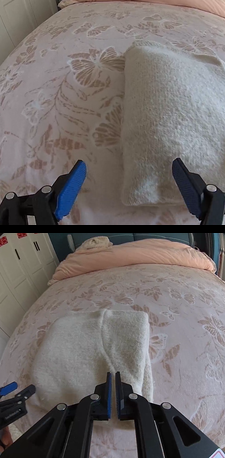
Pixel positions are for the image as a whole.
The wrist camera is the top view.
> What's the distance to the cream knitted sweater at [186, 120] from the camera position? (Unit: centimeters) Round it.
That's 13 cm.
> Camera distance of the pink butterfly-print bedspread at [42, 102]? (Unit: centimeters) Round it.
Roughly 24 cm from the viewpoint.
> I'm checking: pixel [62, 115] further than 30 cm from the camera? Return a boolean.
false
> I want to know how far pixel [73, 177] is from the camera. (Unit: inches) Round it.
It's about 4 in away.
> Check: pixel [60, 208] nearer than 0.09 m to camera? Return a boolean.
true
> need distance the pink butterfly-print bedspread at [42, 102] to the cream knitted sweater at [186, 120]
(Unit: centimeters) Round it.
The distance is about 24 cm.
